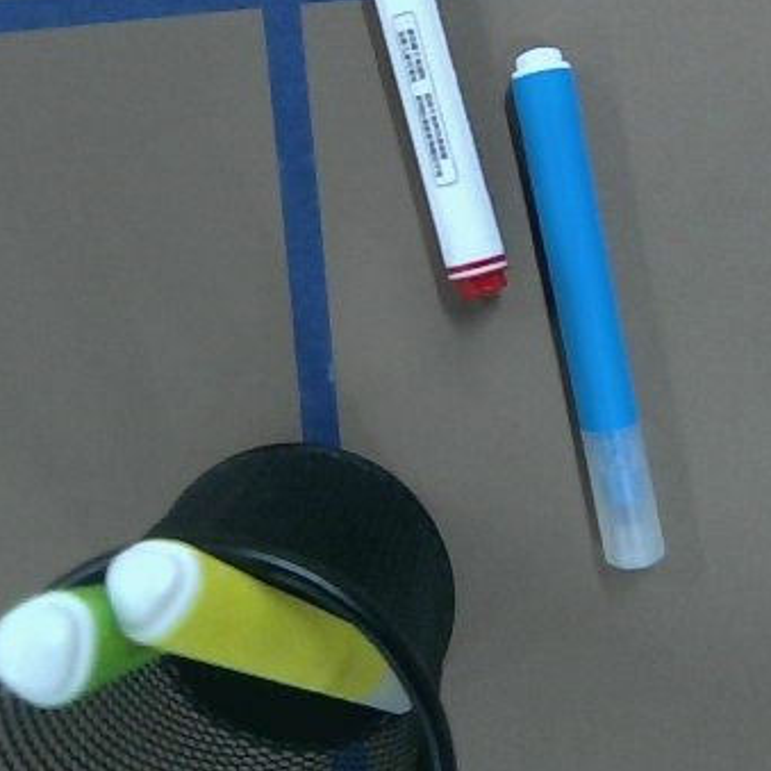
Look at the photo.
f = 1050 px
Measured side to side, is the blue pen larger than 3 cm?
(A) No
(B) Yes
(A)
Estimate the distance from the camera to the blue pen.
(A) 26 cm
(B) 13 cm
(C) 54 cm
(A)
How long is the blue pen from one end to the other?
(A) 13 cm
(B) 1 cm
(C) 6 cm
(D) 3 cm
(A)
